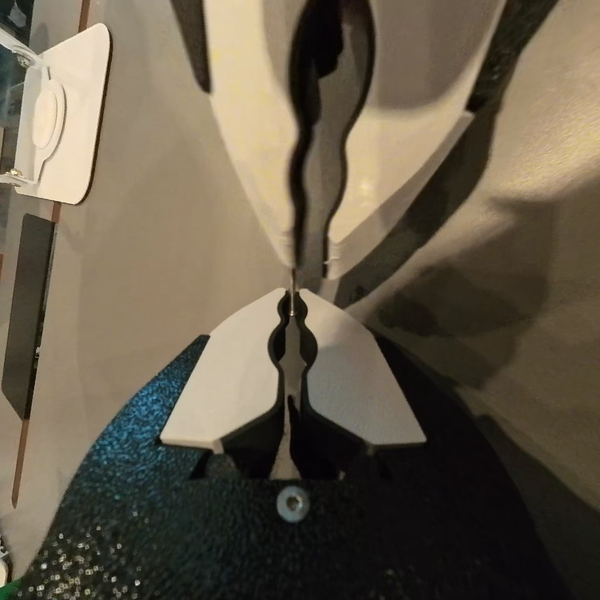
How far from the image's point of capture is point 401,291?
0.409 feet

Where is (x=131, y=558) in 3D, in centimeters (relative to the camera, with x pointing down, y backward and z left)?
(4.0, -4.0, 2.6)

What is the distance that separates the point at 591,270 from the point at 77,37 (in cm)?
46.0

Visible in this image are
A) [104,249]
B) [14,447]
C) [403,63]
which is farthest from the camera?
[14,447]

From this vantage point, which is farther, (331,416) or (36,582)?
(331,416)

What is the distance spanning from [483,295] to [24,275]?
49.8 centimetres

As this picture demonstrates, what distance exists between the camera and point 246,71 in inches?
2.77

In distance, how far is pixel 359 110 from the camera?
0.234ft

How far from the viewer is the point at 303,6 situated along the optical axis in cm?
6.3

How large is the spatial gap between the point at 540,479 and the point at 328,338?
90mm

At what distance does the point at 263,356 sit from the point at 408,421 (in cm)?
4.4

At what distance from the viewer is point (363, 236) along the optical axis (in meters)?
0.08

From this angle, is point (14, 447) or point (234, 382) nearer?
point (234, 382)

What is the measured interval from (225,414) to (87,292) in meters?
0.28

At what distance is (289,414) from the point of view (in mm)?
150

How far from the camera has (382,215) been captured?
0.08m

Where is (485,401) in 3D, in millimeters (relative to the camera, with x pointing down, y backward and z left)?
(39, -107, -71)

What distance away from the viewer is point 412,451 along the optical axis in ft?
0.20

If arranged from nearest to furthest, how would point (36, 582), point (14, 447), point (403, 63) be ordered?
point (36, 582) → point (403, 63) → point (14, 447)

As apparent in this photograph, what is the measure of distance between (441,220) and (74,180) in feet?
1.13

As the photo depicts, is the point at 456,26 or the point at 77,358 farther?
the point at 77,358

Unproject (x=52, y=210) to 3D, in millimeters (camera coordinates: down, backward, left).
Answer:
(-102, -315, 287)

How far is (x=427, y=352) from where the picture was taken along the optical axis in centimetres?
11.8
